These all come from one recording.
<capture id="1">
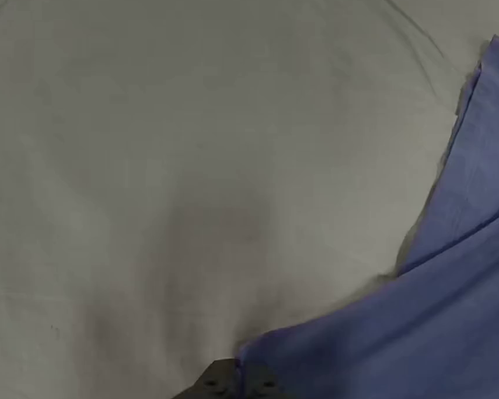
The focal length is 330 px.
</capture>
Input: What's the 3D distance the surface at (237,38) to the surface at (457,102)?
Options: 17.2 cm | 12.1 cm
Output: 17.2 cm
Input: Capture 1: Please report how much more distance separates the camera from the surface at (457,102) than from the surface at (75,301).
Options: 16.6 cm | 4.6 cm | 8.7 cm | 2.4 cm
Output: 8.7 cm
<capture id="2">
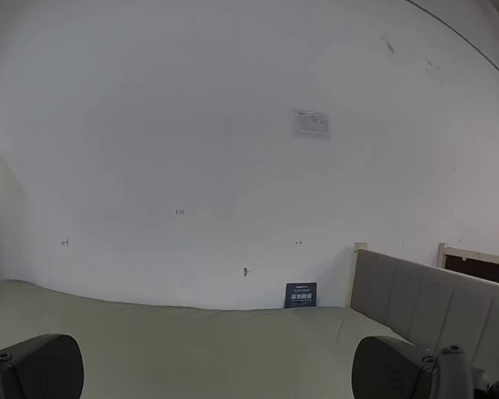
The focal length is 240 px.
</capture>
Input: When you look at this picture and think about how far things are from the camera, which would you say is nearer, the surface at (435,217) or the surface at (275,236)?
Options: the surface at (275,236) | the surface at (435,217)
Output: the surface at (275,236)
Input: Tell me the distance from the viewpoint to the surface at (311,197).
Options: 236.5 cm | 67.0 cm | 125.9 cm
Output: 125.9 cm
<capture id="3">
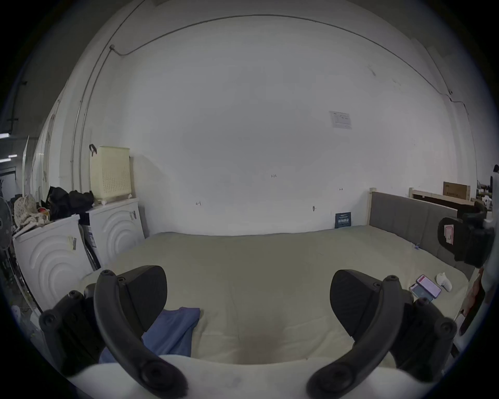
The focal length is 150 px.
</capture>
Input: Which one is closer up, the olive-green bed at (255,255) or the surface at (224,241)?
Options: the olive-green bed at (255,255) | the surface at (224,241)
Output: the olive-green bed at (255,255)
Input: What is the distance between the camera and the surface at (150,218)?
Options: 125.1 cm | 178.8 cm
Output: 125.1 cm
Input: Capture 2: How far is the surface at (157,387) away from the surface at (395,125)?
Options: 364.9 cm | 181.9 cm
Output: 181.9 cm
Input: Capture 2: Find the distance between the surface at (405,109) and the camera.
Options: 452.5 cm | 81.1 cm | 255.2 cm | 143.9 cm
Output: 143.9 cm
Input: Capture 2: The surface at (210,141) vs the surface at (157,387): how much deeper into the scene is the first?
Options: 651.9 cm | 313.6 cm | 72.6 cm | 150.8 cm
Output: 72.6 cm
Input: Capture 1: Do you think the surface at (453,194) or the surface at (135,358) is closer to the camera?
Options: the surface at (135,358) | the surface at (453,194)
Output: the surface at (135,358)
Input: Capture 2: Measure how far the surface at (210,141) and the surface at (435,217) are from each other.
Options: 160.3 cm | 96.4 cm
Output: 160.3 cm
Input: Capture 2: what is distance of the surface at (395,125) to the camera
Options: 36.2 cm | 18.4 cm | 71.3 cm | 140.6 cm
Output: 140.6 cm
